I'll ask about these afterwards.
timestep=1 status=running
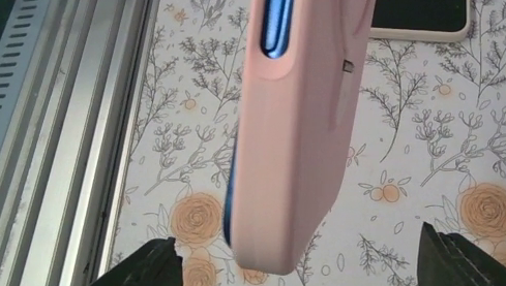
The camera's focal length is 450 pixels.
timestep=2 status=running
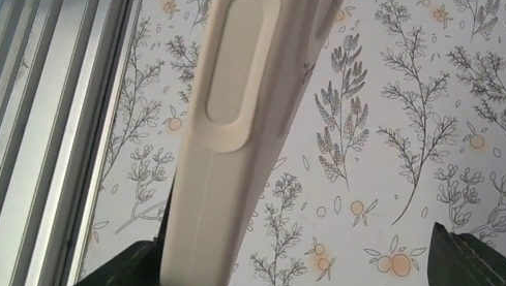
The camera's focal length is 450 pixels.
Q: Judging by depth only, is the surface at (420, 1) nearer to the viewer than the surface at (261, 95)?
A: no
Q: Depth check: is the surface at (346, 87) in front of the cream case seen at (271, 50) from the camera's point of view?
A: no
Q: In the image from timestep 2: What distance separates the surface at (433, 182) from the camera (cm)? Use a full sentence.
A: Relative to the camera, the surface at (433, 182) sits at a depth of 27.5 cm.
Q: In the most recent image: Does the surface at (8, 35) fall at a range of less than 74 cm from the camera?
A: yes
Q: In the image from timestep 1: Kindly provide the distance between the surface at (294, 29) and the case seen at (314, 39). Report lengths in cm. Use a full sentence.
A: Going straight from the surface at (294, 29) to the case seen at (314, 39) covers 0.5 cm.
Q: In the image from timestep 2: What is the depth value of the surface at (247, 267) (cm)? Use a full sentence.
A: The distance between the lens and the surface at (247, 267) is 28.3 cm.
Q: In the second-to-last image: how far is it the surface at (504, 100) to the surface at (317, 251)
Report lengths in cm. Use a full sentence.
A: The distance of the surface at (504, 100) from the surface at (317, 251) is about 17.8 cm.
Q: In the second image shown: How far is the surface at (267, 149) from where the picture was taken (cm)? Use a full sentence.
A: Relative to the camera, the surface at (267, 149) sits at a depth of 7.6 cm.
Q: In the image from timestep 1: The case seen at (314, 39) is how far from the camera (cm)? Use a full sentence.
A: Relative to the camera, the case seen at (314, 39) sits at a depth of 8.0 cm.
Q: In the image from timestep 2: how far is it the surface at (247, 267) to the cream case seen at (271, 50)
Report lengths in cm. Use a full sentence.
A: The vector from the surface at (247, 267) to the cream case seen at (271, 50) has a length of 24.0 cm.
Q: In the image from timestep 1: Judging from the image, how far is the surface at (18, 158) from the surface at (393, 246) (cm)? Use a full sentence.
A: As the crow flies, the surface at (18, 158) to the surface at (393, 246) is 30.2 cm.
